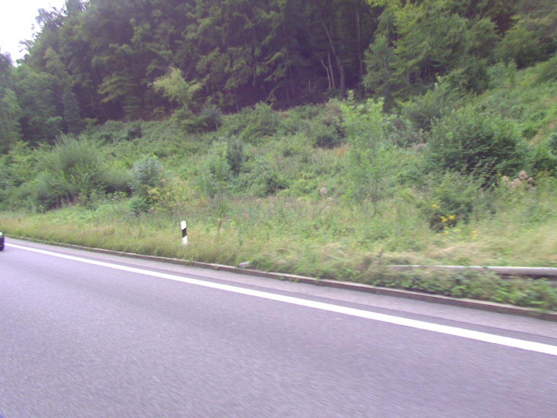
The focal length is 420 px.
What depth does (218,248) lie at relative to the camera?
11213 millimetres

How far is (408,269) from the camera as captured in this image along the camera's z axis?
7085 mm

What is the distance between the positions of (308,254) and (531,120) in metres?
29.8

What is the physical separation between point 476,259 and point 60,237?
18.8m

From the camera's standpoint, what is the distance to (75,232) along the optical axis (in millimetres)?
19695

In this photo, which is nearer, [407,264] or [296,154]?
[407,264]

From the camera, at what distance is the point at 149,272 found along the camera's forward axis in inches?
418

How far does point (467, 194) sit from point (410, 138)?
2493 centimetres

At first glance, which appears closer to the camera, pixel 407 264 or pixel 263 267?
pixel 407 264

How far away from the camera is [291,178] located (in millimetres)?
34959

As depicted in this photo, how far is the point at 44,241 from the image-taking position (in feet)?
71.7

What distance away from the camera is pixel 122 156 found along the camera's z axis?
6400 cm

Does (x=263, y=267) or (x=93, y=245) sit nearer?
(x=263, y=267)

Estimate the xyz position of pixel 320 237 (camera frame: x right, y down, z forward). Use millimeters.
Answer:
(1207, 768, 11818)

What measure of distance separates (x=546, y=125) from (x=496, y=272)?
2859cm

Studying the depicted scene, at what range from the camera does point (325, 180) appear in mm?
32187

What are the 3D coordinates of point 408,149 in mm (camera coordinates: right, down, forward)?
(10361, -4600, 32489)

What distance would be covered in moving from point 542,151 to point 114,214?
24766mm

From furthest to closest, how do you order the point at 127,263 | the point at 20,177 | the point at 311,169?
the point at 20,177
the point at 311,169
the point at 127,263

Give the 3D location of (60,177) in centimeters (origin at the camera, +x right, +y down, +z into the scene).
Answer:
(-2037, -295, 4219)

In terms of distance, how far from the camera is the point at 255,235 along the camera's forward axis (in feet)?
43.0

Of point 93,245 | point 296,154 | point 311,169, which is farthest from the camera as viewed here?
point 296,154

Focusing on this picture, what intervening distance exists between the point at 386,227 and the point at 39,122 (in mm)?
84612
